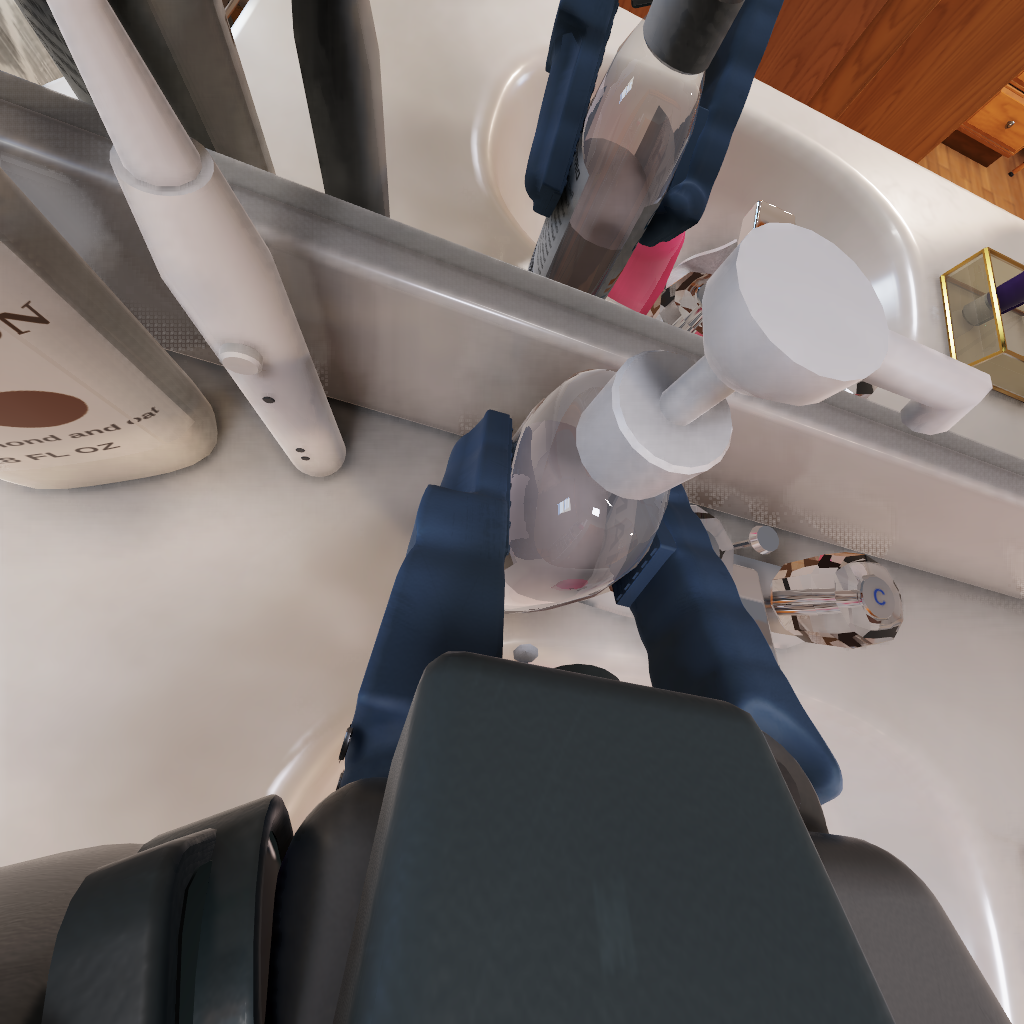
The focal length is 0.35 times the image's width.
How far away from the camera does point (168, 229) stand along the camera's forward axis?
3.38 inches

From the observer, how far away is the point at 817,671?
0.889ft

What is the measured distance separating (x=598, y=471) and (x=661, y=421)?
0.055ft

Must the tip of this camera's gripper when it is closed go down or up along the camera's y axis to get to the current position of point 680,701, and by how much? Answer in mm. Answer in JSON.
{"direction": "down", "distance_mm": 38}

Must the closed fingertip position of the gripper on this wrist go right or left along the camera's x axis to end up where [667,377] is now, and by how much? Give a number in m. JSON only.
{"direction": "right", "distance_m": 0.034}

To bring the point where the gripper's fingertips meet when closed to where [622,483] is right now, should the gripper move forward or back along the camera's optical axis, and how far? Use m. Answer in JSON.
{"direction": "back", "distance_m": 0.065}

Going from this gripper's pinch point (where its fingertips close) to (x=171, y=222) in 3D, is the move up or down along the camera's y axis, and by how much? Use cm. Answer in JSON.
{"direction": "up", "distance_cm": 4.0}

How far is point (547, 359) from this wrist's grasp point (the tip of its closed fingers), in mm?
50

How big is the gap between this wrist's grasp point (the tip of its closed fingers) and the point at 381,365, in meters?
0.090

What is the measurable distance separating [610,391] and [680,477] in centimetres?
2.1

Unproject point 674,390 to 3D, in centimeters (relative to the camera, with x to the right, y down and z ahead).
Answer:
(2.9, -2.2, 7.2)

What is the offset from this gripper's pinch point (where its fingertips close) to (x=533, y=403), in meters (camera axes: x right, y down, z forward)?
(0.015, -0.033, 0.051)

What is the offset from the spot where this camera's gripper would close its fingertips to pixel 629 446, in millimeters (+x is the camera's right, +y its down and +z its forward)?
(26, 9, -75)

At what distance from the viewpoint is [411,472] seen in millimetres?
238

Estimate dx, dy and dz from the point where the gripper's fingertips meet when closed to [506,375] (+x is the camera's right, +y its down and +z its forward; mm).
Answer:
(1, -41, 34)

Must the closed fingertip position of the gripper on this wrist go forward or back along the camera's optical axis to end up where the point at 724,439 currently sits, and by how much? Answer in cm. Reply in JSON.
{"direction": "back", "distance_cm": 7.1}

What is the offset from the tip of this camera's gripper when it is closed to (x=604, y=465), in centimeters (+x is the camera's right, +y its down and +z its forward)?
(2.3, 1.2, -6.6)

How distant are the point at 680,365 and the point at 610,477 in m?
0.026

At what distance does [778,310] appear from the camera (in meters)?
0.049

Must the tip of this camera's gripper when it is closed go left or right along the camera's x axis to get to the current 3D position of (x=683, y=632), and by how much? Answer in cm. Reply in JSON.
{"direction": "right", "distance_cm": 4.7}
